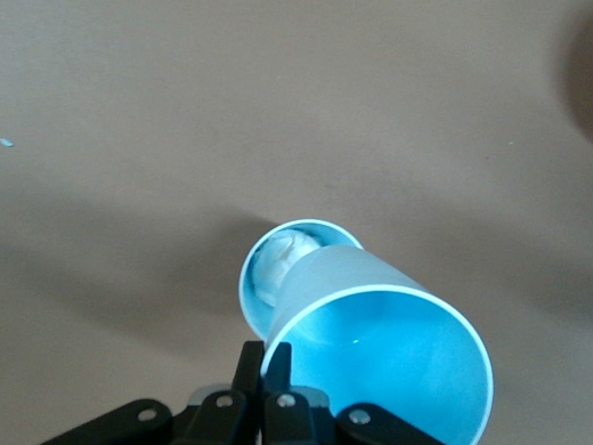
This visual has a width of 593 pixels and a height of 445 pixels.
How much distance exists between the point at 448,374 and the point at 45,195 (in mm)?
273

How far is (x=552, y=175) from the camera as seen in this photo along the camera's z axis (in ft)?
1.189

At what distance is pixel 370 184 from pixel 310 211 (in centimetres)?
5.0

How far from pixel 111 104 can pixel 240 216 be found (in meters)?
0.117

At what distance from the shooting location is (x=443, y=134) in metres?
0.344

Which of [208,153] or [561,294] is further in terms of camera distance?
[561,294]

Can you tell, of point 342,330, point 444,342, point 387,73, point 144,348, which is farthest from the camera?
point 387,73

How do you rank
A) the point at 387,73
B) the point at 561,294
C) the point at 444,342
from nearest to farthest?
1. the point at 444,342
2. the point at 387,73
3. the point at 561,294

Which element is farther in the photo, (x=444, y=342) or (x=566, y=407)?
(x=566, y=407)

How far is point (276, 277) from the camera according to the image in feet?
0.938

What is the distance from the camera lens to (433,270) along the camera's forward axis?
1.141 ft

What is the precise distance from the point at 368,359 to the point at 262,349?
0.075 m

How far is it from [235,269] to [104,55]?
0.571ft

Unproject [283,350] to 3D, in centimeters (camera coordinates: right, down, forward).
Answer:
(-0.5, 4.5, 15.4)

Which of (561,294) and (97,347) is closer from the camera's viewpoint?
(97,347)

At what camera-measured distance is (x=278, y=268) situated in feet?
0.944

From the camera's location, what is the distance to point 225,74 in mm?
313

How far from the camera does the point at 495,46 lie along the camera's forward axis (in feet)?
1.144

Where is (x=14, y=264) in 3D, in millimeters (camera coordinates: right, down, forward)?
(-190, 28, 295)

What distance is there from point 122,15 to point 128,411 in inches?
10.96

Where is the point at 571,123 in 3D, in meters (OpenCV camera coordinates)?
(0.228, -0.082, 0.364)

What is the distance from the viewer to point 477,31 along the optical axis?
0.345m

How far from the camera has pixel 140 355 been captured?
31.2 centimetres
